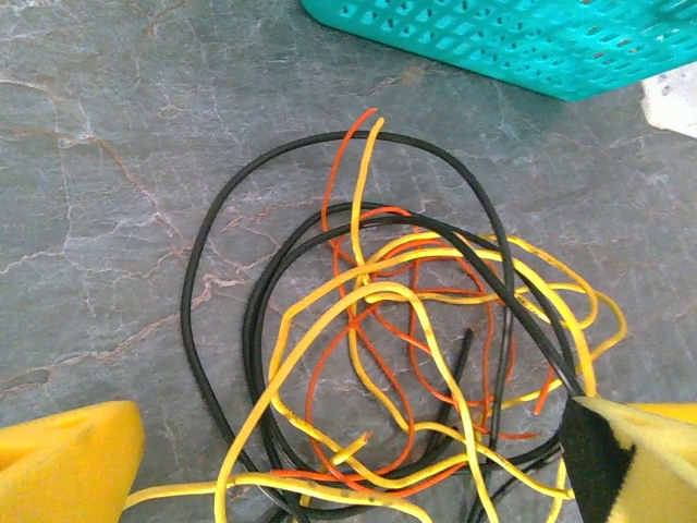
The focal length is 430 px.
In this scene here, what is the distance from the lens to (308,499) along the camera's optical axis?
0.145 metres

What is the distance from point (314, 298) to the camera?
0.151 meters

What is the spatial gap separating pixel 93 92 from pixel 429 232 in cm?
13.8

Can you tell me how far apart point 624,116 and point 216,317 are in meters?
0.316

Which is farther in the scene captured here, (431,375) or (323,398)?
(431,375)

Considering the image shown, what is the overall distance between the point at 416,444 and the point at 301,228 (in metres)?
0.097

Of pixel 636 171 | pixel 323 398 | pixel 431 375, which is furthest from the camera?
pixel 636 171

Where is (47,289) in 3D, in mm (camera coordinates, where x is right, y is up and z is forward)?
(-91, -8, 131)

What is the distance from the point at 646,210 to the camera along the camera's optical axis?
0.284m

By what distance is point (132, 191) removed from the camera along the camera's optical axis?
0.150 meters

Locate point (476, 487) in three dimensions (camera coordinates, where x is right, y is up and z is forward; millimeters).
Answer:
(50, -85, 161)

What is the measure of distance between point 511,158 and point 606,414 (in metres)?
0.188

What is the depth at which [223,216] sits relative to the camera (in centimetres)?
16.1

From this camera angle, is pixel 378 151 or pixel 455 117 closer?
pixel 378 151

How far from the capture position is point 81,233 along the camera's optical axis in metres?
0.139

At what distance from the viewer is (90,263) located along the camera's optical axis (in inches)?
5.44

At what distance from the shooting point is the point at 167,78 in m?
0.166

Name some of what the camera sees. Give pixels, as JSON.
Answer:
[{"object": "cables", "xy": [413, 327]}]
